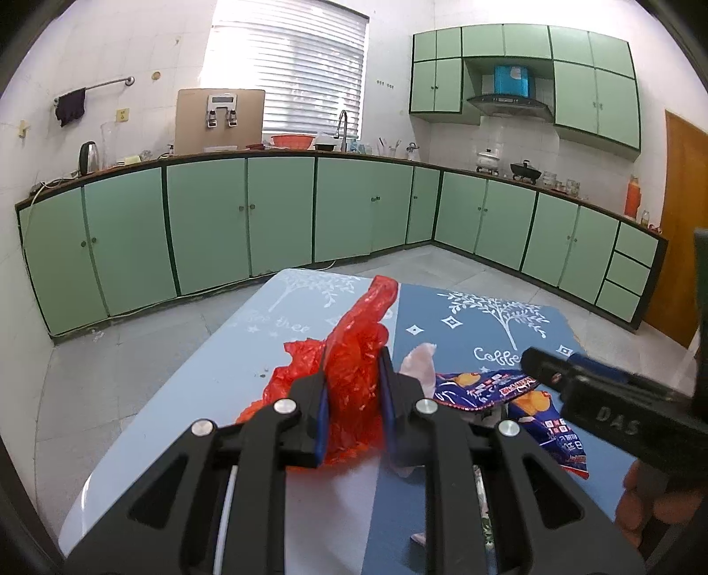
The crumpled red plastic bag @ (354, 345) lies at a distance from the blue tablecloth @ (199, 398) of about 0.7ft.
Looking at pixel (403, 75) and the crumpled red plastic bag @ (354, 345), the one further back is pixel (403, 75).
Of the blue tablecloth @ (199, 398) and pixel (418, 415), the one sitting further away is the blue tablecloth @ (199, 398).
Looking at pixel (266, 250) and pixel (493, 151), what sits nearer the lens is pixel (266, 250).
